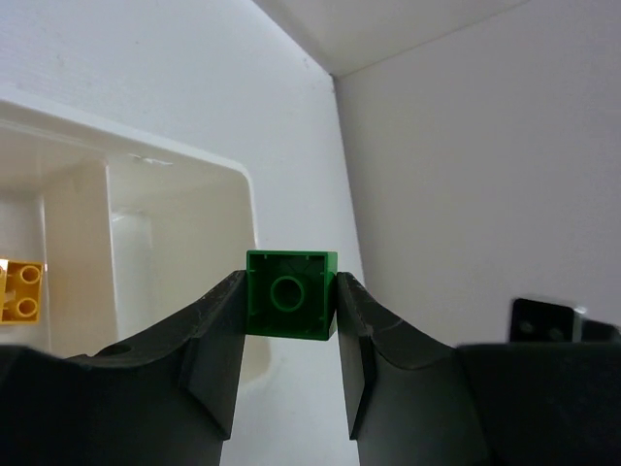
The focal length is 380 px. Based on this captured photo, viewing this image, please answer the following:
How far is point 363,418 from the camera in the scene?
0.084m

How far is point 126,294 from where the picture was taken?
260 millimetres

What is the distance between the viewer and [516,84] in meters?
0.608

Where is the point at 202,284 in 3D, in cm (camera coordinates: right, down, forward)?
(-7.7, 3.2, 26.4)

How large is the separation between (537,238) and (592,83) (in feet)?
0.792

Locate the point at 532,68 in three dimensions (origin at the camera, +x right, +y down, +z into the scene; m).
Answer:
(0.350, -0.271, 0.599)

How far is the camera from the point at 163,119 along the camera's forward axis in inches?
12.67

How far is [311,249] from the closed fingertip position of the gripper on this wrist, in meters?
0.368

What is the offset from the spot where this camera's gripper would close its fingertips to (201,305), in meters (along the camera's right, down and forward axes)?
(-0.025, 0.002, -0.045)

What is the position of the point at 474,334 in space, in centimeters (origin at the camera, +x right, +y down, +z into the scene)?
(26.7, 15.8, 62.1)

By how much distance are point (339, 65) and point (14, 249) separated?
2.106ft

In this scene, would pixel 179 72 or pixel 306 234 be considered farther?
pixel 306 234

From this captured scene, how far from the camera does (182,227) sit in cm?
27.1

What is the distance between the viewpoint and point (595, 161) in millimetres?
554

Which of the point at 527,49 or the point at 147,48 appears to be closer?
the point at 147,48

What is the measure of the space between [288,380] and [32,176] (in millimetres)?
311

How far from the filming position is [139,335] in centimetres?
8.5

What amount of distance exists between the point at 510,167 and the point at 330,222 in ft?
1.007

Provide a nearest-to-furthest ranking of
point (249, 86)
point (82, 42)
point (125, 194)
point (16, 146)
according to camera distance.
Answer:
point (16, 146) → point (125, 194) → point (82, 42) → point (249, 86)

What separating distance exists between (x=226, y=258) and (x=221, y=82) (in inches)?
9.37

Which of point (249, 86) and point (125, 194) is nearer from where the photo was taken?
point (125, 194)

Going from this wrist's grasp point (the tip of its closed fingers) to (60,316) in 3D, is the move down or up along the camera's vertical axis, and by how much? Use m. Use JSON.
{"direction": "down", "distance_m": 0.026}

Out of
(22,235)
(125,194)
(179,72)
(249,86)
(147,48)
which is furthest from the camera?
(249,86)

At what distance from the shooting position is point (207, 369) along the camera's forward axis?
8.8cm

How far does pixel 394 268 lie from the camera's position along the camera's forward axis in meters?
0.690

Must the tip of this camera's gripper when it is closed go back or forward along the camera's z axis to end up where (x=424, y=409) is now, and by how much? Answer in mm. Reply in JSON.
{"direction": "back", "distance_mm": 99}

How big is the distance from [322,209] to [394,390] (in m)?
0.516
